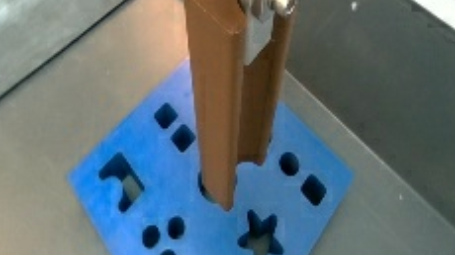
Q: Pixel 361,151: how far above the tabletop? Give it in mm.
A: 0
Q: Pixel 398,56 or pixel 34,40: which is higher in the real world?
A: pixel 398,56
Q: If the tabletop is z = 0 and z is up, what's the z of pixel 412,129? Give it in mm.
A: 54
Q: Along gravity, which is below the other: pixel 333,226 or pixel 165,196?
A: pixel 333,226
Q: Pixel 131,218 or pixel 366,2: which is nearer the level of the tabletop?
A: pixel 131,218
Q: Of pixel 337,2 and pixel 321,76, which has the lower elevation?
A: pixel 321,76
